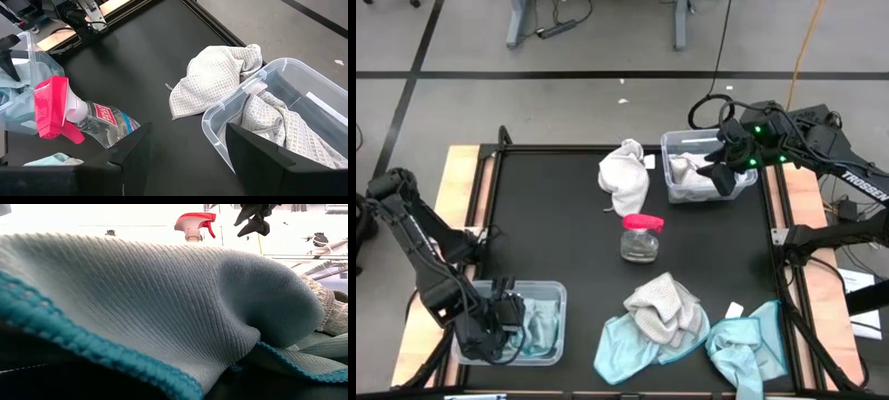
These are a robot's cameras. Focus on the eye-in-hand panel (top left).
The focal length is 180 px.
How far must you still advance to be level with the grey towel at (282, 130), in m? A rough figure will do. around 0.14 meters
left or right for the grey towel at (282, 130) right
